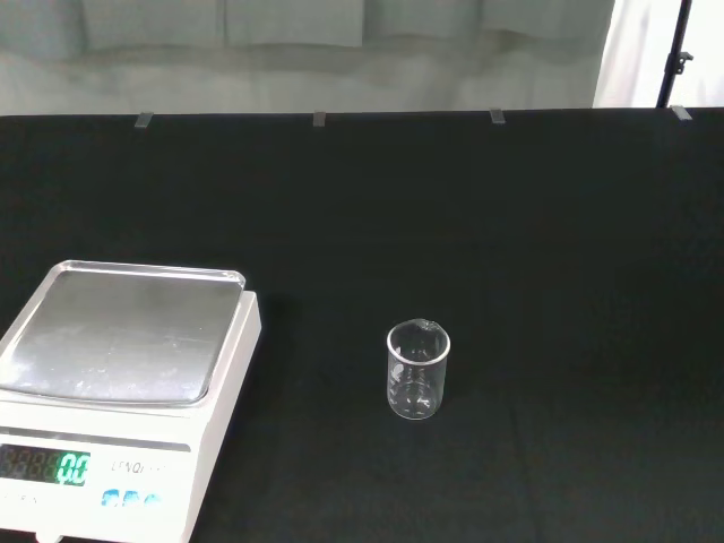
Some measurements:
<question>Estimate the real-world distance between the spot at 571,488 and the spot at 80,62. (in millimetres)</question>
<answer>1011 millimetres</answer>
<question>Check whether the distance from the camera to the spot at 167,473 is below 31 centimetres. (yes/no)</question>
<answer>no</answer>
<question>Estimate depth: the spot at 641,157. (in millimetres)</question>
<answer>948 millimetres</answer>
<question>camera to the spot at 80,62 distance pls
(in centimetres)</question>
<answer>115.1 centimetres</answer>
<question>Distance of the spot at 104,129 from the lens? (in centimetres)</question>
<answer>100.1 centimetres</answer>
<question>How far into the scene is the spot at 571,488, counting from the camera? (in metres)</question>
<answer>0.564 metres</answer>
